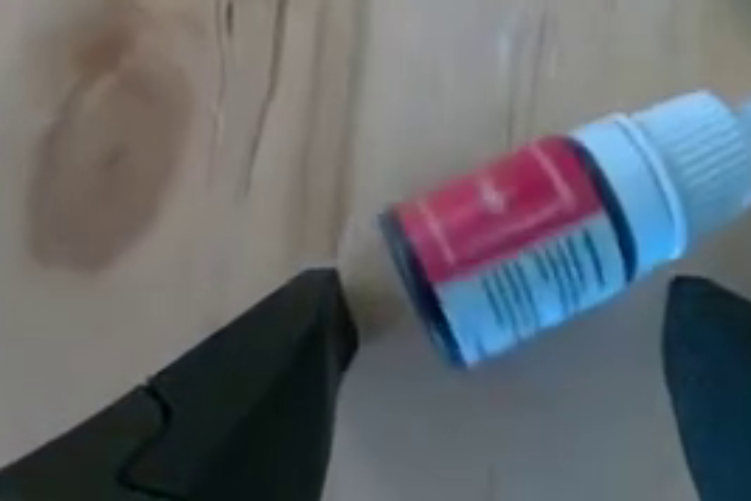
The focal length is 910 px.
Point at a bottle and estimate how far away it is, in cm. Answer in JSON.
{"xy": [524, 243], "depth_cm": 9.2}
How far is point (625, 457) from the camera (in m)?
0.105
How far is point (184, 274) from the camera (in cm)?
10.6
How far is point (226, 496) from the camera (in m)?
0.064
